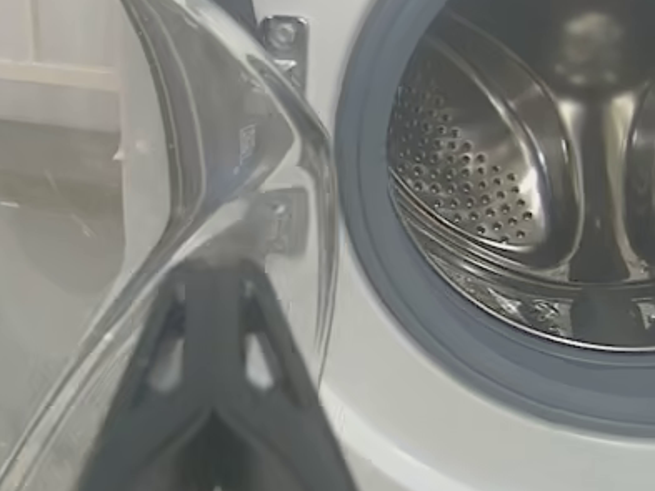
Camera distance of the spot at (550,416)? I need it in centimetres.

I'd say 50.6 cm.

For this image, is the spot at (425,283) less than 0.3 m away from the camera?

No.

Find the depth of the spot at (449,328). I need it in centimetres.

It's roughly 49.6 cm from the lens.

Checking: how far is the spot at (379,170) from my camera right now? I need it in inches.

Estimated at 17.7 in.

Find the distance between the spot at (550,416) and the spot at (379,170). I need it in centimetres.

Around 17.9 cm, point to point.

